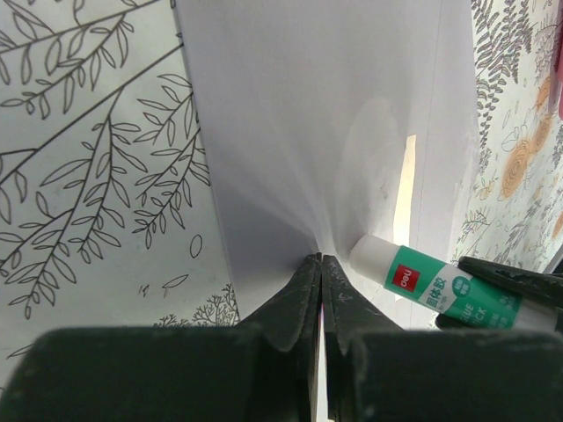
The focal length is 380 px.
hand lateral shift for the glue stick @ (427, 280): right 4.0 cm
